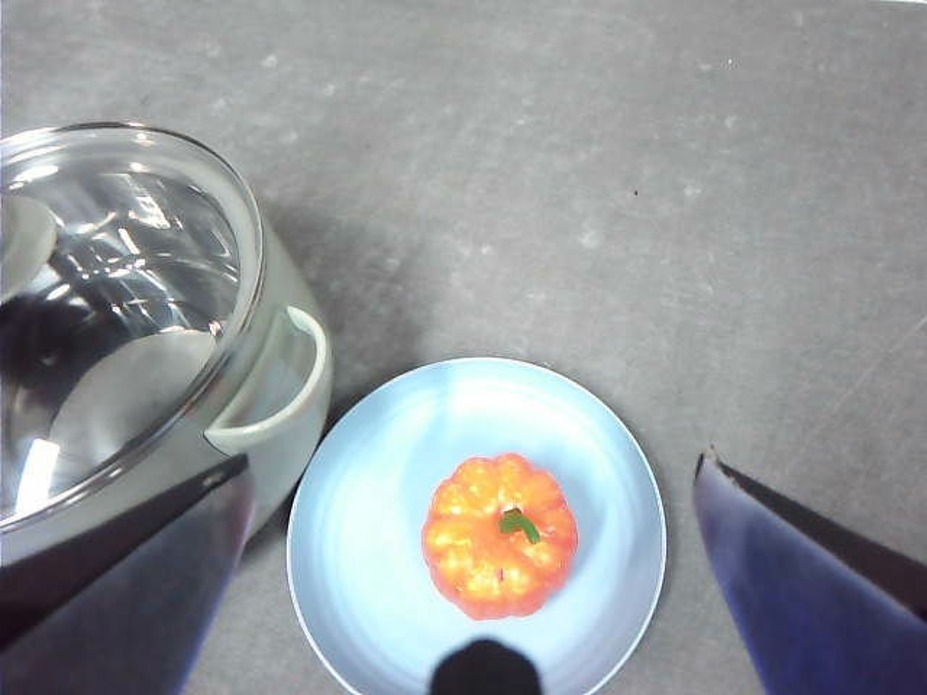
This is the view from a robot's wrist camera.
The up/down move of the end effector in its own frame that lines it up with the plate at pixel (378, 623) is 7 in down.
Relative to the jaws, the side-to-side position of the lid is 8 in left.
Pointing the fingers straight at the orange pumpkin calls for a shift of 0 in right and 5 in down.
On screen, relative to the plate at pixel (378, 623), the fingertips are higher.
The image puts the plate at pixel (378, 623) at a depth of 14 in.
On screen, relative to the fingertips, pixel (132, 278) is higher.
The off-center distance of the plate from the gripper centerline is 2 in left.
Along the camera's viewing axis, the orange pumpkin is 12 in out.
